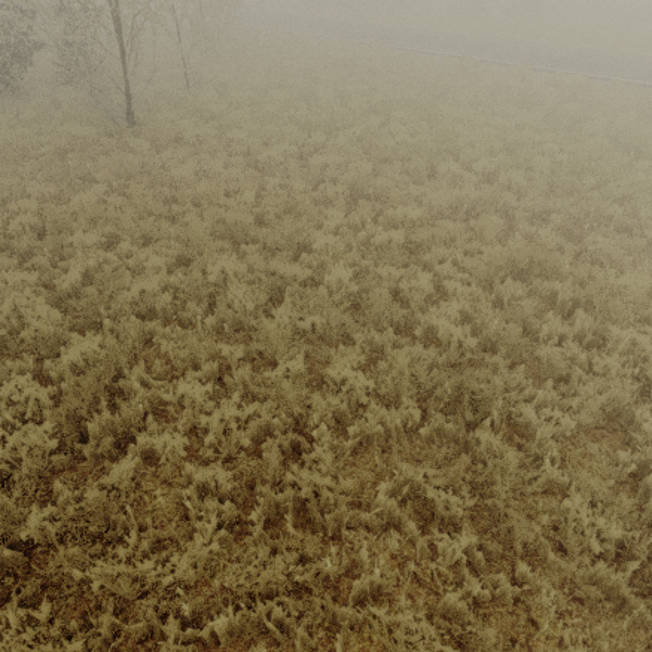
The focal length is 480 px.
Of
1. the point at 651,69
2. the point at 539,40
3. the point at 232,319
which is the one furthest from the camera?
the point at 539,40

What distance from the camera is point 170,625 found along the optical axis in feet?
12.9

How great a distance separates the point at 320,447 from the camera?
16.7 ft

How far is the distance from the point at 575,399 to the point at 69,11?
64.1ft

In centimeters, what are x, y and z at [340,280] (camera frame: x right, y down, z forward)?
(22, -75, 756)

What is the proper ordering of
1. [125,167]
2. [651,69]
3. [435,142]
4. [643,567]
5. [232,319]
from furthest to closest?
[651,69]
[435,142]
[125,167]
[232,319]
[643,567]

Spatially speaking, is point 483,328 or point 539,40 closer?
point 483,328

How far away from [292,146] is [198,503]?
9282mm

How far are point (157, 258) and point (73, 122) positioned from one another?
878cm

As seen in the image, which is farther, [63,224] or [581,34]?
[581,34]

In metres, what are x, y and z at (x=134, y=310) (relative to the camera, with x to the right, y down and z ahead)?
(-2.89, -0.27, 7.17)

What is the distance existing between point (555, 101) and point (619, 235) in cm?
843

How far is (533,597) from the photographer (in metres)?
4.49

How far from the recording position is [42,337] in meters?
6.88

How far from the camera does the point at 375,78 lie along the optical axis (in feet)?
58.2

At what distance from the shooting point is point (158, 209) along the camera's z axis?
935 cm

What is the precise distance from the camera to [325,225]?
349 inches

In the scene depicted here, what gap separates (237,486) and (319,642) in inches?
59.7

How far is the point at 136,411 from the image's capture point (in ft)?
18.9

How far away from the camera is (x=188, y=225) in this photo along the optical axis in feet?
28.5

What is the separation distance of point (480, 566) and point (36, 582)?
3802mm

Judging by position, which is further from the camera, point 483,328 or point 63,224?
point 63,224
